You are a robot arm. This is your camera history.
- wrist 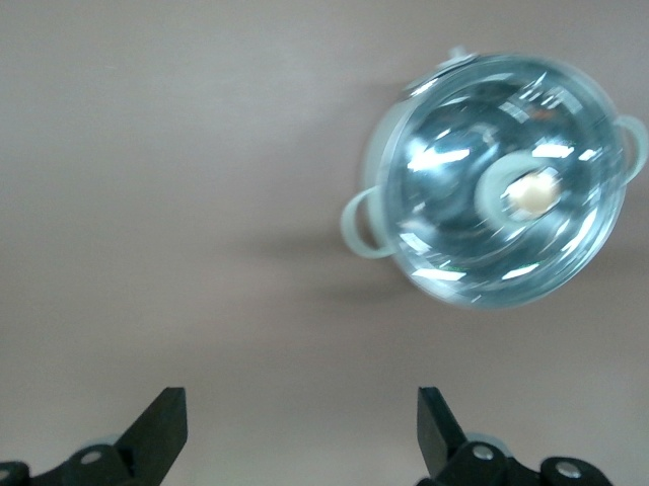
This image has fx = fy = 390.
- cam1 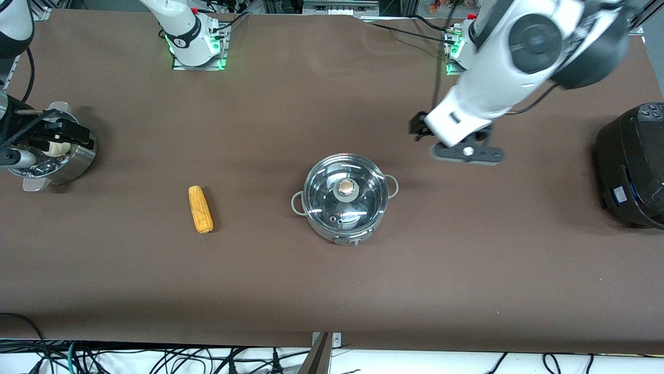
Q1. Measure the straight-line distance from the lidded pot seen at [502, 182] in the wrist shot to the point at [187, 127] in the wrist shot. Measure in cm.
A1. 36.0

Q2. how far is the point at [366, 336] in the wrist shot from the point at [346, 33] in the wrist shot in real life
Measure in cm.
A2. 38.7

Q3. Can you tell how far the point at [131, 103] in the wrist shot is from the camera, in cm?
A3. 46.4

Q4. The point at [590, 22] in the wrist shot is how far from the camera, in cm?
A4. 46.5

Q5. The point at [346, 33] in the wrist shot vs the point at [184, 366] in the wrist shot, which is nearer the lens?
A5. point at [346, 33] in the wrist shot

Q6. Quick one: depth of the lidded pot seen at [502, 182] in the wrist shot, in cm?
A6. 32.6

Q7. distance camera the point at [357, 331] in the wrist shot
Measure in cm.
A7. 54.6

